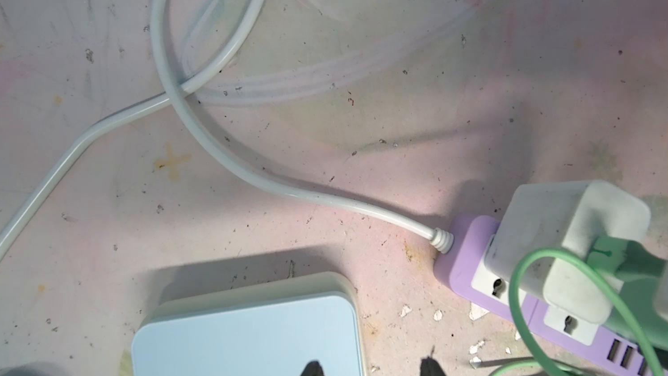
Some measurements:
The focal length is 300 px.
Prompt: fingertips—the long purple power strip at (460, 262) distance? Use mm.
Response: My estimate: 97 millimeters.

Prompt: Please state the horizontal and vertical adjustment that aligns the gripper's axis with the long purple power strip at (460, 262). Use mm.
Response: The gripper should go 52 millimeters to the right and 25 millimeters down.

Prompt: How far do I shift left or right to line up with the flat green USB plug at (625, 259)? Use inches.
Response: My estimate is 3.8 inches to the right.

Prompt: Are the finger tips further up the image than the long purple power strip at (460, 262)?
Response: No.

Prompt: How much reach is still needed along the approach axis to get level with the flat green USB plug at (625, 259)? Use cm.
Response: About 2.9 centimeters.

